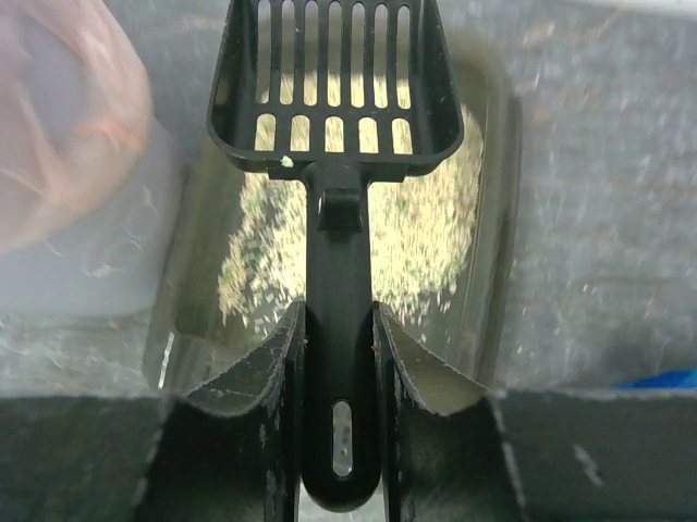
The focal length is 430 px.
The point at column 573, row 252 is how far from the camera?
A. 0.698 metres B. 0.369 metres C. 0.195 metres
B
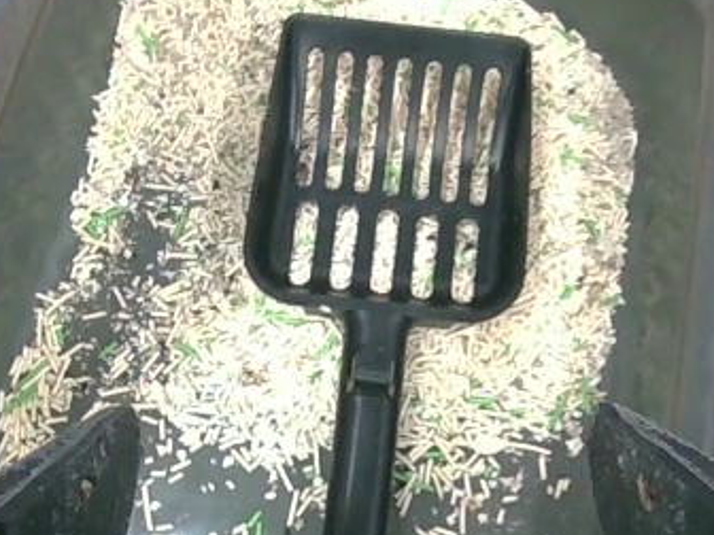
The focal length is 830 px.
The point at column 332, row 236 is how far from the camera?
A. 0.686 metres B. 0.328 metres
B
